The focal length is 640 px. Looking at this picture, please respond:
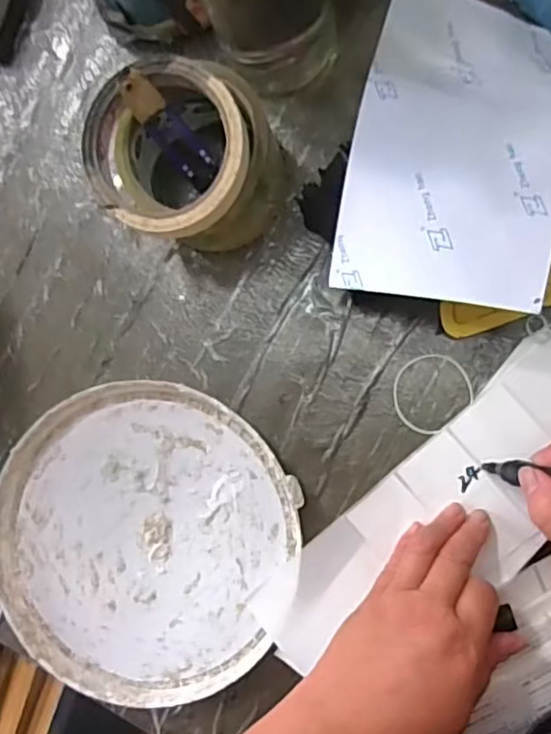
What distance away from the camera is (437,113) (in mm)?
378

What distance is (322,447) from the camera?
422mm

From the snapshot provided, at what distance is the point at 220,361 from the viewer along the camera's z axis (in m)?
0.44

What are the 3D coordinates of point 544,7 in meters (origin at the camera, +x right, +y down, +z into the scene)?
(0.160, -0.210, 0.402)

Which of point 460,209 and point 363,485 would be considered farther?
point 363,485

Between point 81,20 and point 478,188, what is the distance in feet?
0.98

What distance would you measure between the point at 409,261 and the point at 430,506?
15.0 cm

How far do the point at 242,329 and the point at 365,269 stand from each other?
104 mm

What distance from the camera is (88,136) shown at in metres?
0.38

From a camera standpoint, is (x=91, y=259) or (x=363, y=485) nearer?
(x=363, y=485)

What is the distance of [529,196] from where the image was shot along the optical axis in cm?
35.3

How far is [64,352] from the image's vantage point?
458 millimetres

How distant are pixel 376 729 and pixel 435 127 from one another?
12.76 inches

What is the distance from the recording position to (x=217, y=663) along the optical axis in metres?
0.41

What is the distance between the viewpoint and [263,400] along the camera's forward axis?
430mm

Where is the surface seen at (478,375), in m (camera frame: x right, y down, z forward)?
(0.131, 0.007, 0.407)

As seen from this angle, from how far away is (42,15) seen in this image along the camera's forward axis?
47.6cm

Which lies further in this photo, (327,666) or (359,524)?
(359,524)

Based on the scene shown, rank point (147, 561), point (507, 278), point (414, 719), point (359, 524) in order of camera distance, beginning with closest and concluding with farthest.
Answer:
point (414, 719), point (507, 278), point (359, 524), point (147, 561)

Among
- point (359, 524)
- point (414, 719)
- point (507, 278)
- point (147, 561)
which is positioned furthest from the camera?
point (147, 561)

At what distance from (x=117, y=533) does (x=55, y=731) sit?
37.0 centimetres

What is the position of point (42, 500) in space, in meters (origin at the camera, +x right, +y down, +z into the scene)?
(-0.164, 0.096, 0.446)

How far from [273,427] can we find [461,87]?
0.761ft
